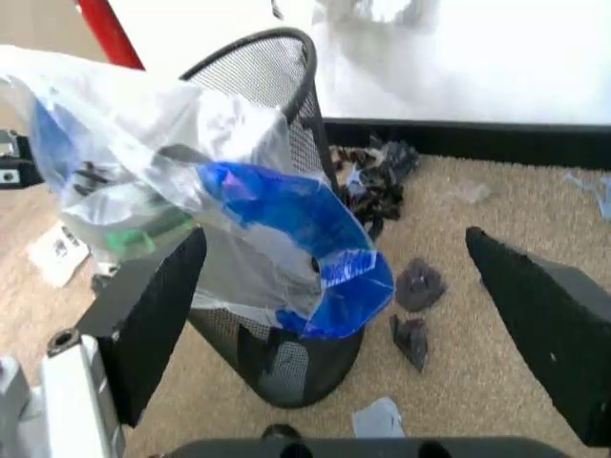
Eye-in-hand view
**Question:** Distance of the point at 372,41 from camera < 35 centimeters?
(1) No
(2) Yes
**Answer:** (1) No

